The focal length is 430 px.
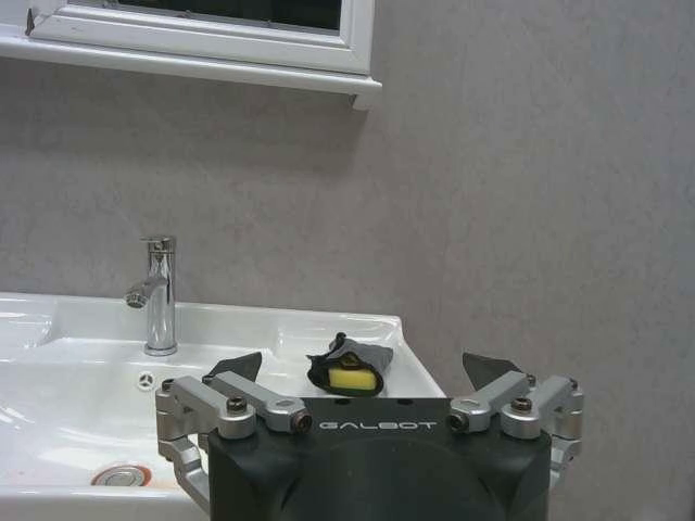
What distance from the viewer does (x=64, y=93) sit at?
686mm

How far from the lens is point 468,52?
0.734 metres

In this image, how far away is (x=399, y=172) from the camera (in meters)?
0.750

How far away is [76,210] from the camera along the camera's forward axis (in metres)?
0.709

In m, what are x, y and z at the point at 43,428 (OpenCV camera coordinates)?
(-0.417, 0.230, 0.588)

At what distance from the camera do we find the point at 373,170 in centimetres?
74.6

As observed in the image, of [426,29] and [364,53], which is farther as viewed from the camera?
[426,29]

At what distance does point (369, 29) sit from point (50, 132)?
54.2 cm

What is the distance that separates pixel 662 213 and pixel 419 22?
1.895 ft

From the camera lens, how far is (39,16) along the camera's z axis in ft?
1.870

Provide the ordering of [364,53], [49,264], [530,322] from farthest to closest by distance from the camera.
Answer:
1. [530,322]
2. [49,264]
3. [364,53]

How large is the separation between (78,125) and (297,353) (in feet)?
1.720

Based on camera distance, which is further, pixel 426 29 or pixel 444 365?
pixel 444 365

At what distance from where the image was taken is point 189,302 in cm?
74.5

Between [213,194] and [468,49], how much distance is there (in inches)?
20.19

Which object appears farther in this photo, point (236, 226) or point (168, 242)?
point (236, 226)

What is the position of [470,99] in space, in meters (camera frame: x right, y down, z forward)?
(0.230, -0.294, 0.744)

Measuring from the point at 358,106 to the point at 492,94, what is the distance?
0.244 metres

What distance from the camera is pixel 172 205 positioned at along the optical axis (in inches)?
28.42

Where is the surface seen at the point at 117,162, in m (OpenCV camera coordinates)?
(-0.375, -0.173, 0.706)

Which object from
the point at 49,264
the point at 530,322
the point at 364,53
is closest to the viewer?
the point at 364,53

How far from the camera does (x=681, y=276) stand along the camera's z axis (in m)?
0.806

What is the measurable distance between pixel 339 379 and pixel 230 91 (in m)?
0.502
